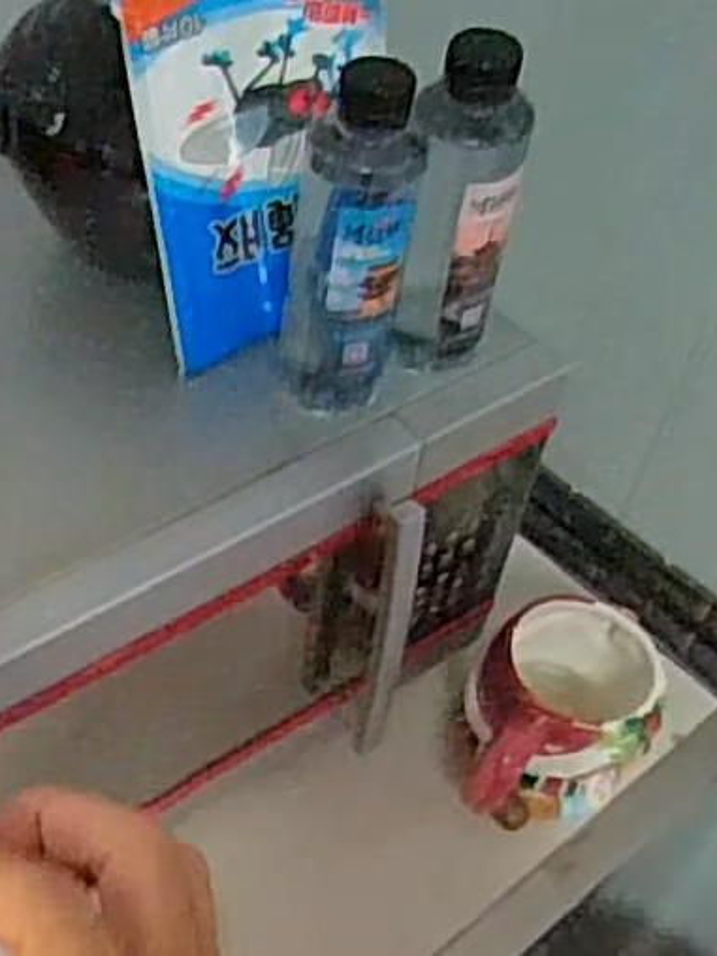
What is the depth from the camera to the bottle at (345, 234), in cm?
55.9
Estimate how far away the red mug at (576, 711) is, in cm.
74.5
